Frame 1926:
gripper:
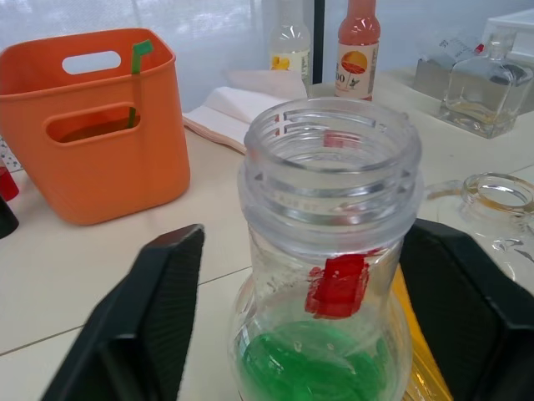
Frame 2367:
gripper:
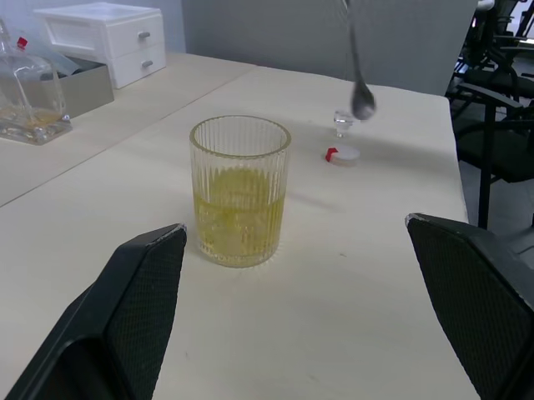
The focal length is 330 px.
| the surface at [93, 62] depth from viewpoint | 19.2 inches |
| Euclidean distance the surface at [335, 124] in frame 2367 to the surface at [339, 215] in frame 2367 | 8.2 inches |
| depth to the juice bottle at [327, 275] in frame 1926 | 3.0 inches |
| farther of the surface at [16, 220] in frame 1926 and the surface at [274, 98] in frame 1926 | The surface at [274, 98] in frame 1926 |
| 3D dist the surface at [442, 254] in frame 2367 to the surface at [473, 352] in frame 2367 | 0.9 inches |
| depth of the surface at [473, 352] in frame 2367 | 2.8 inches |
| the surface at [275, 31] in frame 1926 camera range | 19.1 inches |
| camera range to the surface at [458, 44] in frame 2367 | 25.0 inches |
